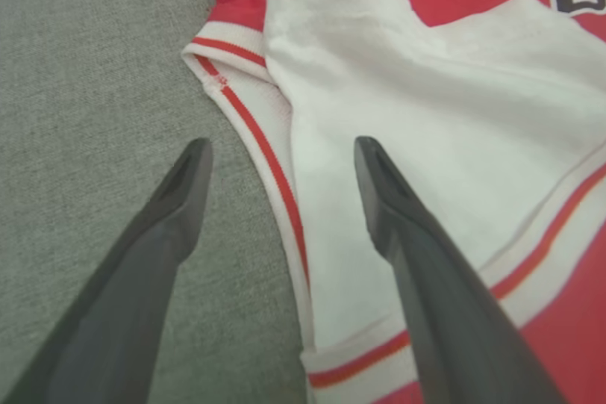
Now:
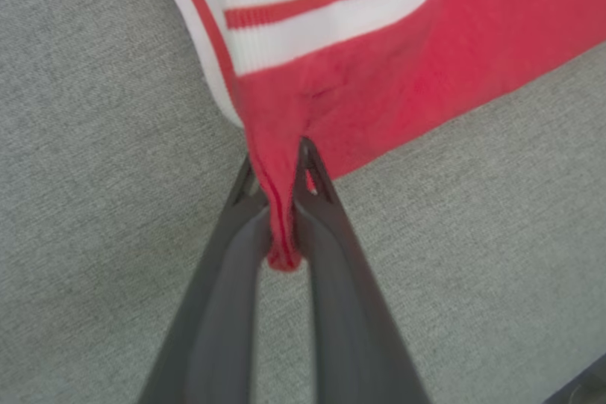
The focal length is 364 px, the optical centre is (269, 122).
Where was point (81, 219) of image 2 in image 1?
out of view
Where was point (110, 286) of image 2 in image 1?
out of view
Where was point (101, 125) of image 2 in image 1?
[185, 376]
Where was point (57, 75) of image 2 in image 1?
hidden
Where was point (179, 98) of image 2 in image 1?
[287, 353]
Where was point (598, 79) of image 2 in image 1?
out of view
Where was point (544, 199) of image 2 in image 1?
out of view
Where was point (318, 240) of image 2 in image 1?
on the gripper
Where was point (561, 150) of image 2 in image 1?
out of view
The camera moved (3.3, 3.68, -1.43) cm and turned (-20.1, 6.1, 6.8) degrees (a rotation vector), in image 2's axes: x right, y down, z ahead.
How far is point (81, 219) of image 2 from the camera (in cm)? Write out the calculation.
In image 1: out of view, so can't triangulate
Depth ≈ 13.4 cm
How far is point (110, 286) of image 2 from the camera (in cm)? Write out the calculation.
In image 1: out of view, so can't triangulate
Depth ≈ 13.5 cm
